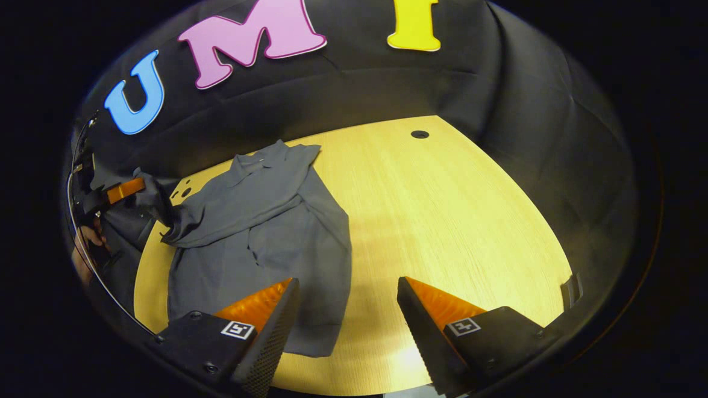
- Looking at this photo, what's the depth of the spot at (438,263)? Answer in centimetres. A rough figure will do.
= 25
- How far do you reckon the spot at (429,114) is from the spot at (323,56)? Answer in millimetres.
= 435
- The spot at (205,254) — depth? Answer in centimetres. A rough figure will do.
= 32
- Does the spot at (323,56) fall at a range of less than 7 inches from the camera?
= no
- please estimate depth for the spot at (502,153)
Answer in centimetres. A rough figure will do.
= 54
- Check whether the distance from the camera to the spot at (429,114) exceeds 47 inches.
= no
